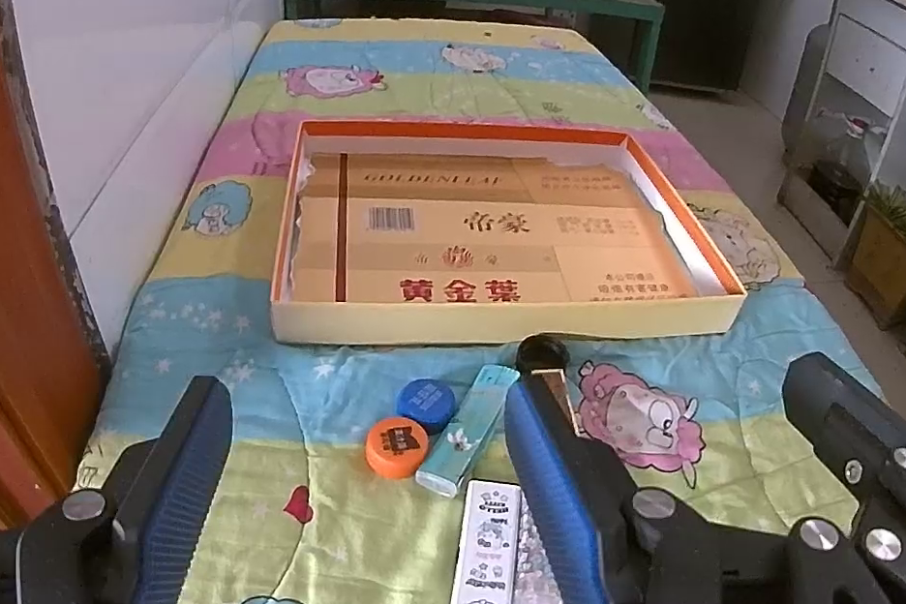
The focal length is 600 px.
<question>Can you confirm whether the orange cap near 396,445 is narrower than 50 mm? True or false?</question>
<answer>True.</answer>
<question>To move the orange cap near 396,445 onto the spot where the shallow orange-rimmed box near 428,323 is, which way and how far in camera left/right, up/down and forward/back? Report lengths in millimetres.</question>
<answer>20 mm to the right; 51 mm up; 54 mm forward.</answer>
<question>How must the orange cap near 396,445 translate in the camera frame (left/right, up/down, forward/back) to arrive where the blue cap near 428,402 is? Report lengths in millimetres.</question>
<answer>17 mm to the right; 15 mm up; 22 mm forward.</answer>
